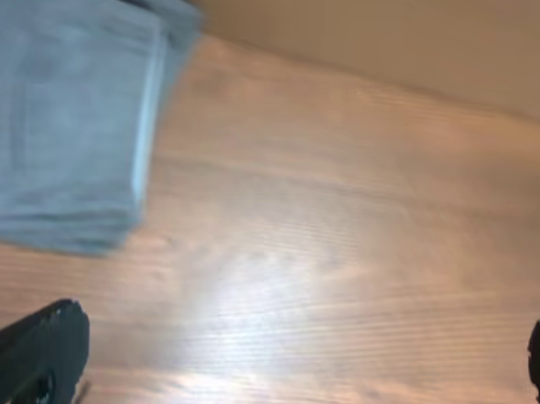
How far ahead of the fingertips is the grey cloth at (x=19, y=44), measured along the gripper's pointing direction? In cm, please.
Projected onto the approach axis, the distance from the fingertips to the grey cloth comes to 34.9 centimetres.
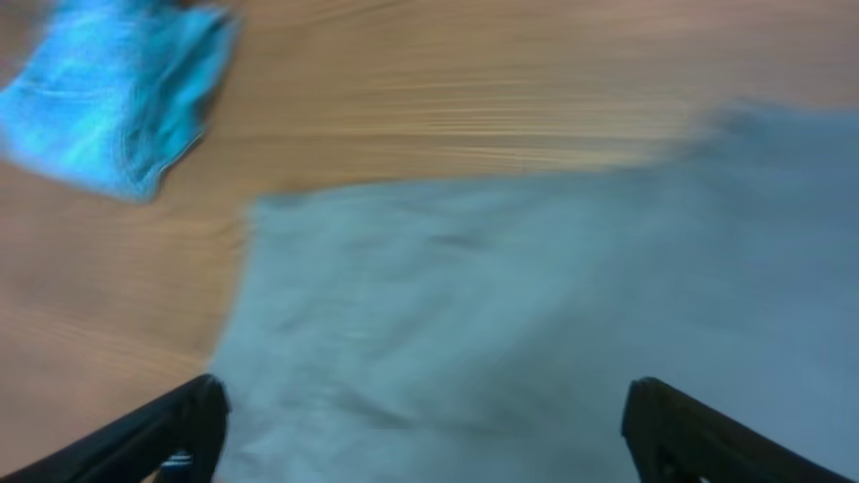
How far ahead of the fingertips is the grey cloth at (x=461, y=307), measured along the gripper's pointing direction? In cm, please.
Projected onto the approach axis, the distance from the fingertips to the grey cloth at (x=461, y=307) comes to 19.0 centimetres.
